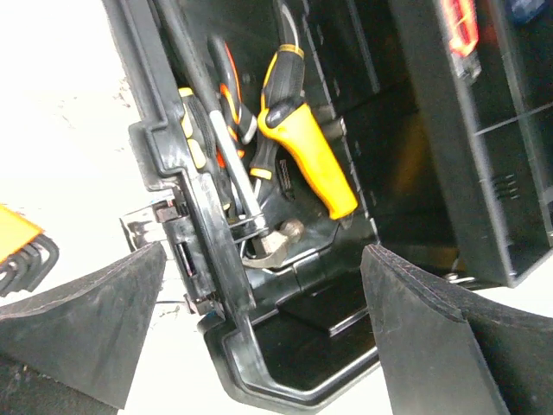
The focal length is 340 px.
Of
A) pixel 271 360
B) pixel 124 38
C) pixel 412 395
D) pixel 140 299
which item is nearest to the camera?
pixel 412 395

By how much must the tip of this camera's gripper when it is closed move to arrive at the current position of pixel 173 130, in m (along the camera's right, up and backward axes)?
(-0.042, 0.056, -0.006)

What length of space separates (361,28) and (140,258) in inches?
9.82

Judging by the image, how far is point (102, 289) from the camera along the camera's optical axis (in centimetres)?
9.6

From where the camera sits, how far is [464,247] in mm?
198

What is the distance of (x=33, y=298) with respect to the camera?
0.09 meters

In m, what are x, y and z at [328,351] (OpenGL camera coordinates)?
(0.031, -0.088, -0.211)

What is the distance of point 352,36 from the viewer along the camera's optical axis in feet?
0.91

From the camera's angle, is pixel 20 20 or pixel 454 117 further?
pixel 20 20

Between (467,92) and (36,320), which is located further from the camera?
(467,92)

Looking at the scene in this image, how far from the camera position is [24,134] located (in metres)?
0.22

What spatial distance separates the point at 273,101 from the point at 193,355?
20.0 cm

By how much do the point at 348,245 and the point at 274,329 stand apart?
0.11 metres

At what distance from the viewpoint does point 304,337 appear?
0.23 metres

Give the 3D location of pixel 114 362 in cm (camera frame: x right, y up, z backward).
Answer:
(-5.1, -4.6, -10.3)

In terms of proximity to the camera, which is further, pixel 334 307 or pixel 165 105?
pixel 334 307

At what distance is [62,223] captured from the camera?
226mm

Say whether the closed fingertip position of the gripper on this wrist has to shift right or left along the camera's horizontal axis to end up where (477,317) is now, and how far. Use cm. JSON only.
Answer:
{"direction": "right", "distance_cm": 4.7}

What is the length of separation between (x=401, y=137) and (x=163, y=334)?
0.24 m

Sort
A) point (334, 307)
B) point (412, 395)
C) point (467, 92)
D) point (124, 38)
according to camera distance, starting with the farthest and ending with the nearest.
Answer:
point (334, 307) → point (467, 92) → point (124, 38) → point (412, 395)

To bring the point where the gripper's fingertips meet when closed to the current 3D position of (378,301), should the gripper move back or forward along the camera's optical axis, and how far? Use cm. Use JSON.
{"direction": "back", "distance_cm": 2.3}

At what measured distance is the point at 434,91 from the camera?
18.7 centimetres

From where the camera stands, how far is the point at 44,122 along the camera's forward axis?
225 millimetres

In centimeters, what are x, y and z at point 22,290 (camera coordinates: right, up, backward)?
(-16.0, -4.9, -20.9)

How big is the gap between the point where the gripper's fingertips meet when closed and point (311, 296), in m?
0.15

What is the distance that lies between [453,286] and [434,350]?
0.02 metres

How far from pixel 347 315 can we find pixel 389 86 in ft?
0.58
